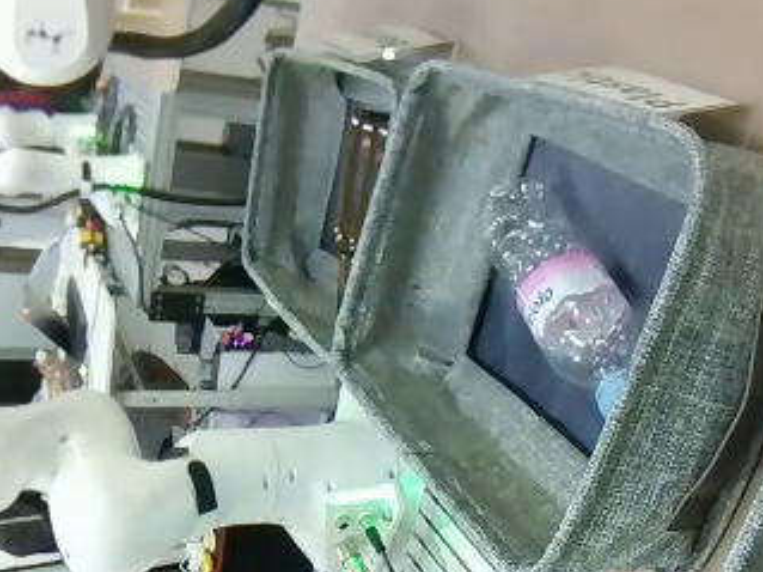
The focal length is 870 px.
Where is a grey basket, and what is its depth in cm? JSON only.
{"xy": [649, 503], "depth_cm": 38.0}
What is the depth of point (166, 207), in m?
2.09
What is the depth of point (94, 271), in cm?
251.8
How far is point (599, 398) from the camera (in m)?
0.50
